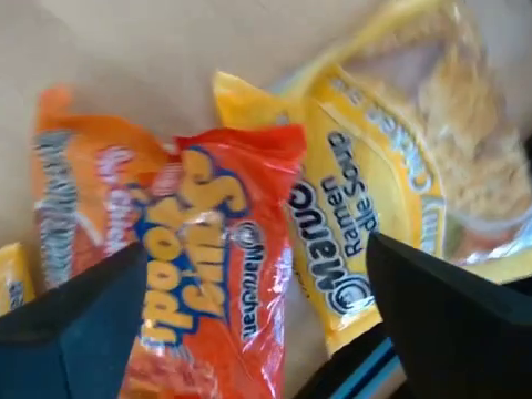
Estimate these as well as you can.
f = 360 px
**Was the camera aimed too far left to have the yellow Maruchan noodle packet near (416, 170) centred?
A) yes
B) no**
A)

**If this image is rotated 90 degrees clockwise, would the yellow Maruchan noodle packet near (416, 170) end up below or above the gripper?
A) above
B) below**
B)

